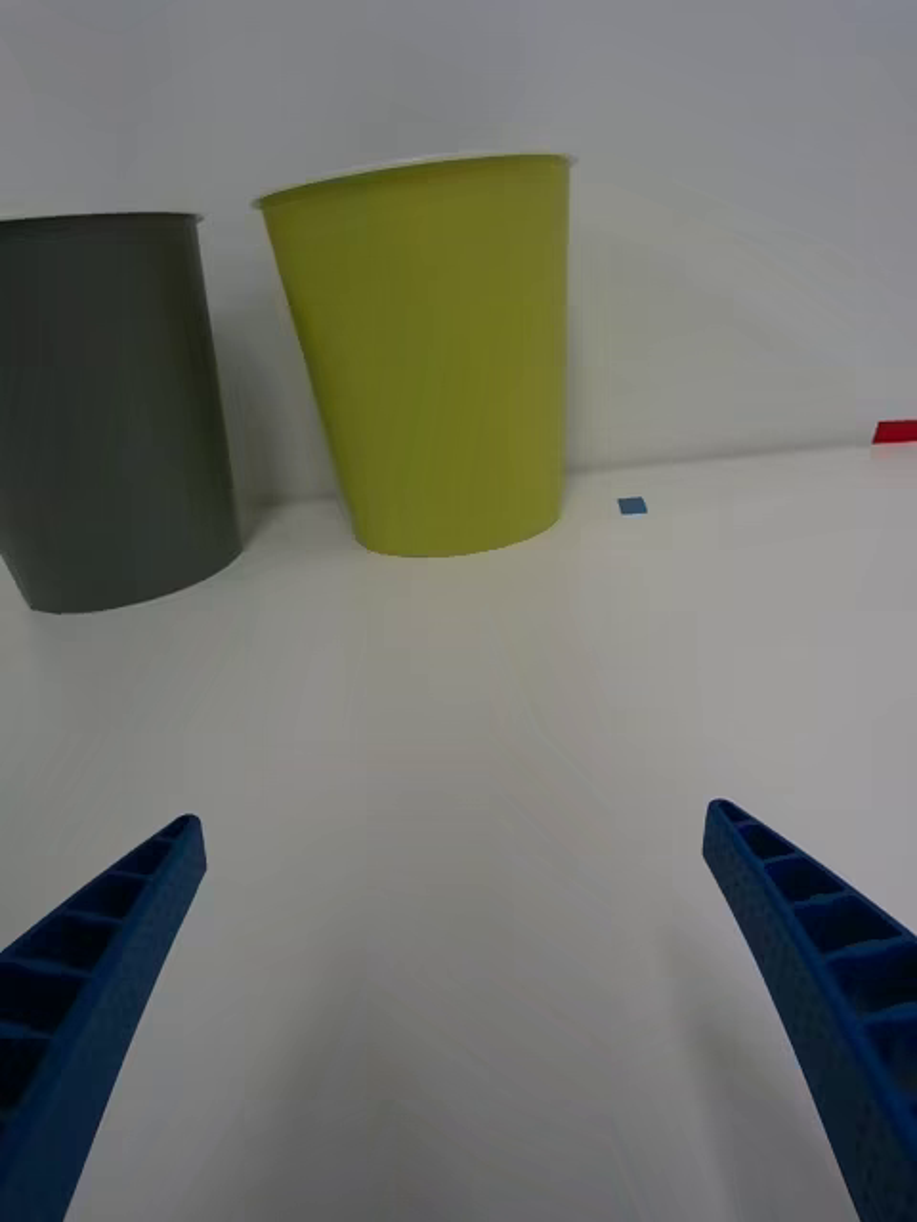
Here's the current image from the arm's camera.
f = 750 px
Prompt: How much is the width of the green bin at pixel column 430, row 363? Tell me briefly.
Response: Best guess: 0.168 m.

